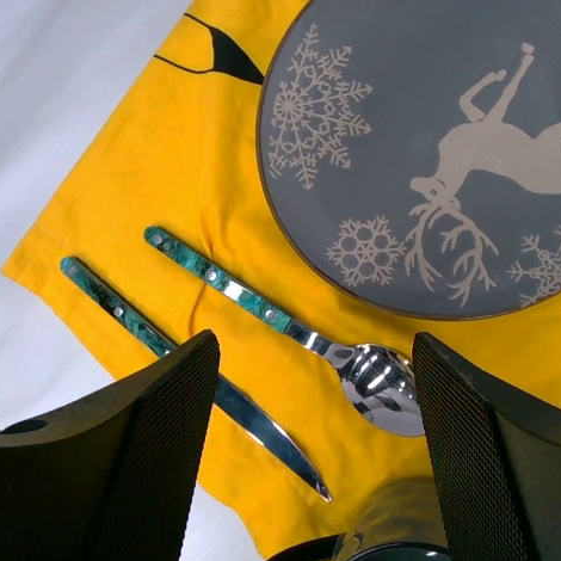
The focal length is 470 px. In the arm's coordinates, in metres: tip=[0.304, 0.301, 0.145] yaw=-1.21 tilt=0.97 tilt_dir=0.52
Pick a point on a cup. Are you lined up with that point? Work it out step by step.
Cup: at (415, 552)
Going straight down, the gripper lands at: (366, 334)
Offset right in the image ≈ 0.030 m
Offset up in the image ≈ -0.086 m
Image right, in the arm's axes = (cos(yaw), sin(yaw)) = (cos(-1.21), sin(-1.21)) = (0.353, -0.936)
Image up, in the arm's axes = (-sin(yaw), cos(yaw)) = (0.936, 0.353)
Move = offset right × image right + offset up × image up = 0.030 × (0.353, -0.936) + (-0.086) × (0.936, 0.353) = (-0.070, -0.058) m
Target = tip + move = (0.304, 0.301) + (-0.070, -0.058) = (0.234, 0.243) m
Distance to move = √((-0.070)² + (-0.058)²) = 0.091 m
Lined up (within 0.02 m)? 0.091 ≥ 0.02, so no
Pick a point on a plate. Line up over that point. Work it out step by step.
Plate: at (463, 131)
Going straight down, the gripper lands at: (366, 334)
Offset right in the image ≈ 0.055 m
Offset up in the image ≈ 0.113 m
Image right, in the arm's axes = (cos(yaw), sin(yaw)) = (cos(-1.21), sin(-1.21)) = (0.353, -0.936)
Image up, in the arm's axes = (-sin(yaw), cos(yaw)) = (0.936, 0.353)
Move = offset right × image right + offset up × image up = 0.055 × (0.353, -0.936) + 0.113 × (0.936, 0.353) = (0.125, -0.012) m
Target = tip + move = (0.304, 0.301) + (0.125, -0.012) = (0.429, 0.289) m
Distance to move = √(0.125² + (-0.012)²) = 0.126 m
Lined up to begin with (within 0.02 m)? 0.126 ≥ 0.02, so no
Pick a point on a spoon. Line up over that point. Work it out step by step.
Spoon: at (296, 334)
Going straight down, the gripper lands at: (366, 334)
Offset right in the image ≈ -0.042 m
Offset up in the image ≈ 0.000 m
Image right, in the arm's axes = (cos(yaw), sin(yaw)) = (cos(-1.21), sin(-1.21)) = (0.353, -0.936)
Image up, in the arm's axes = (-sin(yaw), cos(yaw)) = (0.936, 0.353)
Move = offset right × image right + offset up × image up = -0.042 × (0.353, -0.936) + 0.000 × (0.936, 0.353) = (-0.015, 0.039) m
Target = tip + move = (0.304, 0.301) + (-0.015, 0.039) = (0.289, 0.340) m
Distance to move = √((-0.015)² + 0.039²) = 0.042 m
Lined up to begin with (within 0.02 m)? 0.042 ≥ 0.02, so no
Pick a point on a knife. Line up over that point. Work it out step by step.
Knife: at (251, 418)
Going straight down, the gripper lands at: (366, 334)
Offset right in the image ≈ -0.072 m
Offset up in the image ≈ -0.052 m
Image right, in the arm's axes = (cos(yaw), sin(yaw)) = (cos(-1.21), sin(-1.21)) = (0.353, -0.936)
Image up, in the arm's axes = (-sin(yaw), cos(yaw)) = (0.936, 0.353)
Move = offset right × image right + offset up × image up = -0.072 × (0.353, -0.936) + (-0.052) × (0.936, 0.353) = (-0.074, 0.049) m
Target = tip + move = (0.304, 0.301) + (-0.074, 0.049) = (0.230, 0.350) m
Distance to move = √((-0.074)² + 0.049²) = 0.089 m
Lined up to begin with (within 0.02 m)? 0.089 ≥ 0.02, so no
